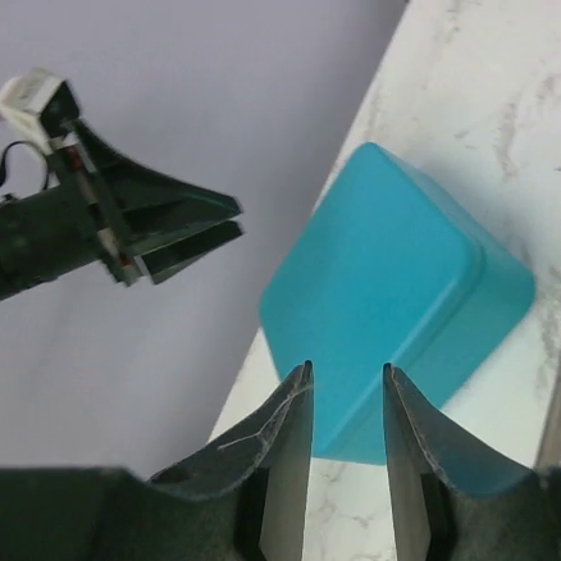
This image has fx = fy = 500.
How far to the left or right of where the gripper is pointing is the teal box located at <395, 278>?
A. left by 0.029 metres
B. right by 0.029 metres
B. right by 0.029 metres
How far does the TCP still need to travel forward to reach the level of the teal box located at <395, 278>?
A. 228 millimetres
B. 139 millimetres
B. 139 millimetres
